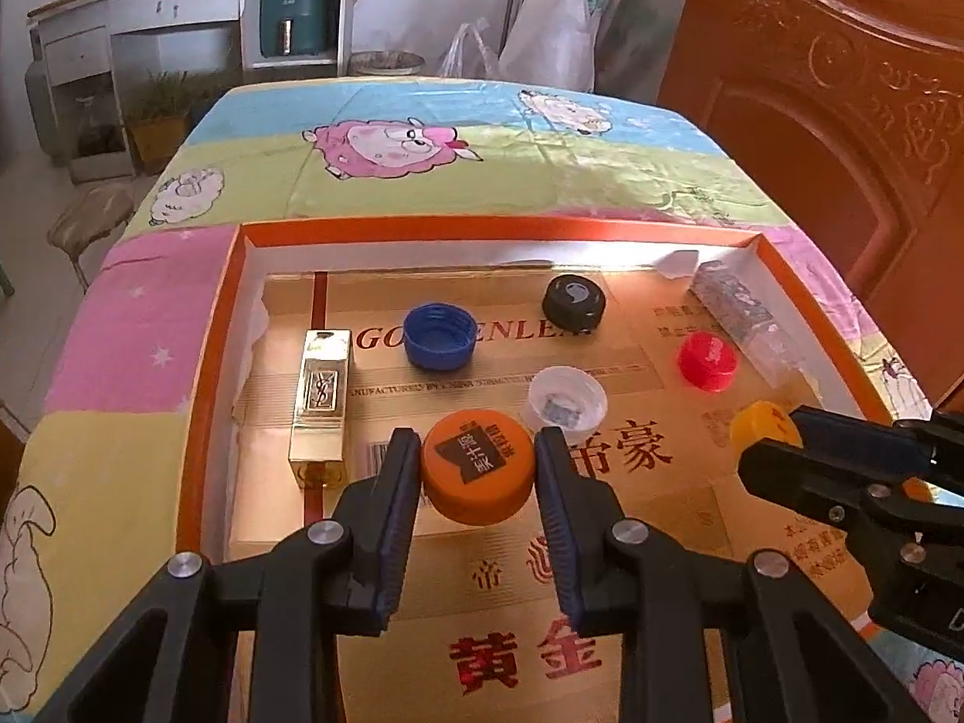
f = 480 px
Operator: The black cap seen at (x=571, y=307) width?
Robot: 29 mm
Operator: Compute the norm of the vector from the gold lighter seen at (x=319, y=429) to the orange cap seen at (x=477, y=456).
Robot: 59 mm
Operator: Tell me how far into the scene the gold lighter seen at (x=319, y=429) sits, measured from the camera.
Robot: 145 mm
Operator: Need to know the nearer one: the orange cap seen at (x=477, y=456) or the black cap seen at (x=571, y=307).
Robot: the orange cap
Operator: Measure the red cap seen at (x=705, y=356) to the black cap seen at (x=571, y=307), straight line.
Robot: 68 mm
